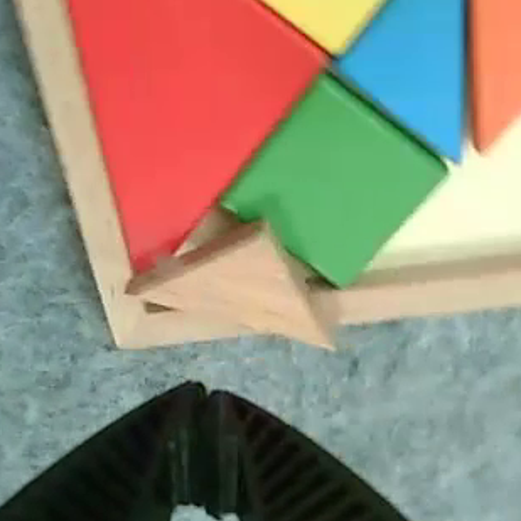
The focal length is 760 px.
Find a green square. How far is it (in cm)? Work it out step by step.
Position in the image: (336, 179)
Edge pixels: (286, 246), (386, 120)
Size in the image = √((386 - 286)² + (246 - 120)²) = 161 px
Actual size ≈ 3.5 cm
Depth = focal length × actual size / size in the image = 760 × 3.5 / 161 = 16.5 cm
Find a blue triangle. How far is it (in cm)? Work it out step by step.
Position in the image: (403, 61)
Edge pixels: (354, 40), (464, 40)
Size in the image = 464 - 354 = 110 px
Actual size ≈ 2.1 cm
Depth = focal length × actual size / size in the image = 760 × 2.1 / 110 = 14.5 cm
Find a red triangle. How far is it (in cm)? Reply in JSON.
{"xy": [194, 69], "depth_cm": 15.2}
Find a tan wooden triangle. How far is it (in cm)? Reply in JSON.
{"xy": [240, 279], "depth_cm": 16.8}
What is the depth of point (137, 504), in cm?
9.7
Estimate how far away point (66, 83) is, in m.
0.155
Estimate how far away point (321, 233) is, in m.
0.166
